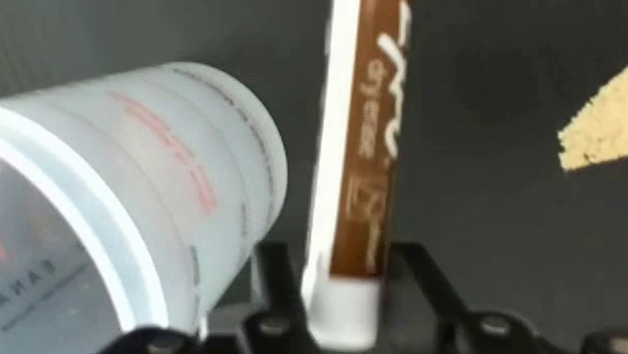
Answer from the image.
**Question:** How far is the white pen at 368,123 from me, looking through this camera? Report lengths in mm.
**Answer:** Approximately 160 millimetres.

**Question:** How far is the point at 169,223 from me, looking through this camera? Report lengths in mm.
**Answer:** Approximately 150 millimetres.

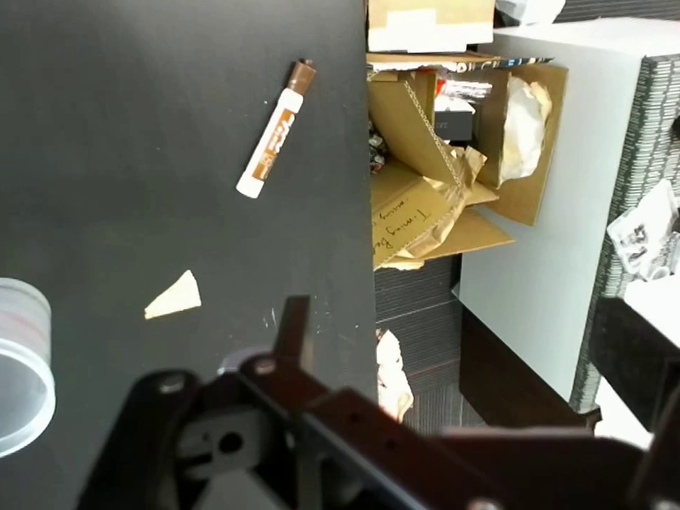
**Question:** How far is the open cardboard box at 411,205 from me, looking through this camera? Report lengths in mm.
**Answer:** Approximately 878 millimetres.

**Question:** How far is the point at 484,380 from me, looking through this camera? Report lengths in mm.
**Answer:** Approximately 1601 millimetres.

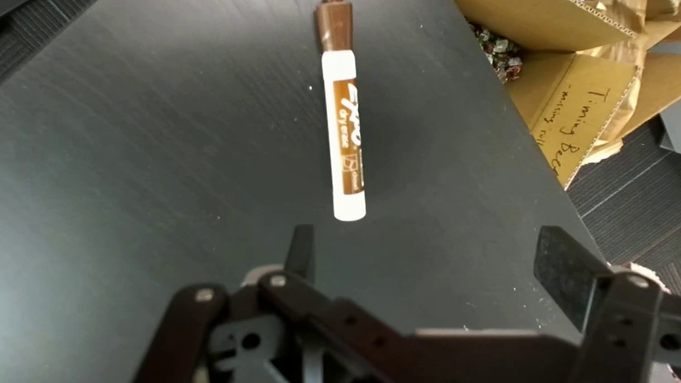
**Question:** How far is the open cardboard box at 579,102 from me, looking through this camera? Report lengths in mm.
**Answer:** Approximately 558 millimetres.

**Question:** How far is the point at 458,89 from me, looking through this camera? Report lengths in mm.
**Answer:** Approximately 236 millimetres.

